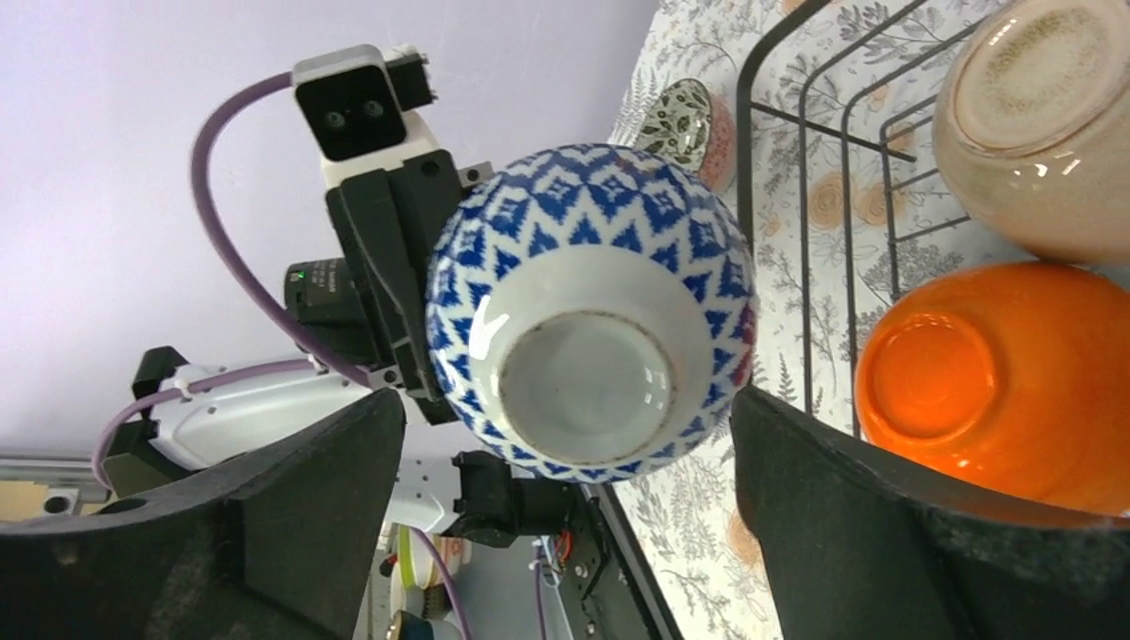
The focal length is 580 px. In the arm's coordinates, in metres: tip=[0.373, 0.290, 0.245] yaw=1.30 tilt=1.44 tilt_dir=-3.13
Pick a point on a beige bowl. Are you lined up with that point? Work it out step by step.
Beige bowl: at (1033, 120)
Where the gripper would land, going straight down: (575, 398)
Error right in the picture ≈ 0.060 m
Error up in the picture ≈ 0.102 m
Picture right, in the arm's axes = (cos(yaw), sin(yaw)) = (cos(1.30), sin(1.30)) = (0.267, 0.964)
Picture up, in the arm's axes = (-sin(yaw), cos(yaw)) = (-0.964, 0.267)
Move = error right × picture right + error up × picture up = 0.060 × (0.267, 0.964) + 0.102 × (-0.964, 0.267) = (-0.082, 0.085) m
Target = tip + move = (0.373, 0.290) + (-0.082, 0.085) = (0.291, 0.375) m
Distance to move = √((-0.082)² + 0.085²) = 0.118 m
Lined up (within 0.02 m)? 0.118 ≥ 0.02, so no
